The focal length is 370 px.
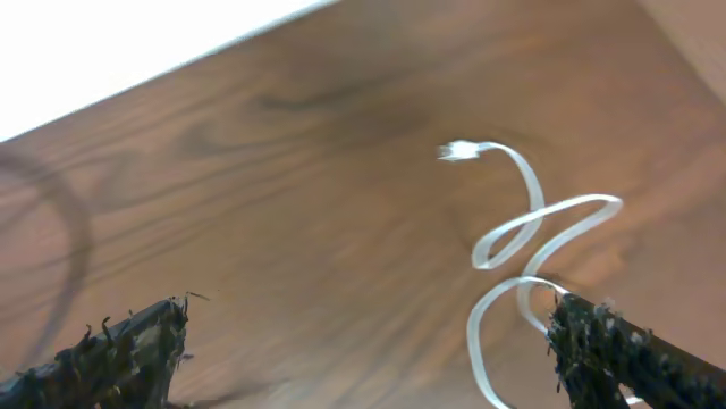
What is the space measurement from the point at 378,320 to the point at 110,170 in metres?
0.272

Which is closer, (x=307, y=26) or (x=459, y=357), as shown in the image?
(x=459, y=357)

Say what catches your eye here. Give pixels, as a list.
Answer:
- white cable [567,205]

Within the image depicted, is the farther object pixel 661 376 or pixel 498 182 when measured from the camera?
pixel 498 182

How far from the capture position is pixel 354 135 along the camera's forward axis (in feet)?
1.119

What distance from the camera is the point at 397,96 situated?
0.351 m

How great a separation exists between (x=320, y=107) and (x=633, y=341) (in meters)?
0.314

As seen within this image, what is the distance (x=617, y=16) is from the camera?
0.376m

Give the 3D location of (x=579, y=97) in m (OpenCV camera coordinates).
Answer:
(0.213, -0.102, 0.354)

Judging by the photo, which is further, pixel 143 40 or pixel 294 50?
pixel 294 50

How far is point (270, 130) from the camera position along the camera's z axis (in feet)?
1.119

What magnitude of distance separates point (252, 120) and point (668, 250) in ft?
1.284

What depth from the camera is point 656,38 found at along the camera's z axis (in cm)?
37.1

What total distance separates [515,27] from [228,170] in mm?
316

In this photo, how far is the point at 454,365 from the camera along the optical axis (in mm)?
297

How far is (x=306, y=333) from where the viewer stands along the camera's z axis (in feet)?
0.986

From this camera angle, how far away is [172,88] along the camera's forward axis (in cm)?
34.9

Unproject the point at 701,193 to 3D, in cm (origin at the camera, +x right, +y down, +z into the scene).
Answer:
(31.3, -0.8, 33.3)
